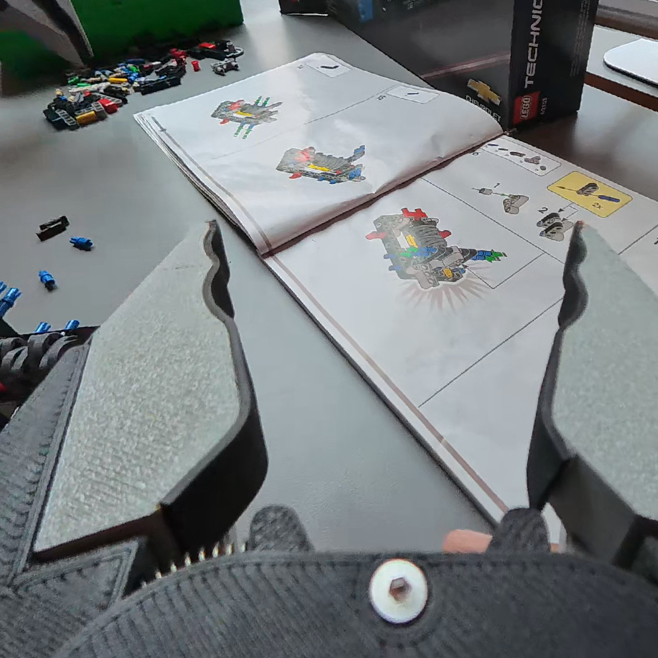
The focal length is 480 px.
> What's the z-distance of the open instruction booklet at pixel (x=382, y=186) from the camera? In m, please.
0.287
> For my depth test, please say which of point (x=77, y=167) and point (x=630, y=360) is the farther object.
point (x=77, y=167)
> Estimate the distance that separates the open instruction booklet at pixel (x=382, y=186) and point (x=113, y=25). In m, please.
0.453
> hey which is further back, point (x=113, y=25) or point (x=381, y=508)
point (x=113, y=25)
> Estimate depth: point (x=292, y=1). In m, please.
0.567
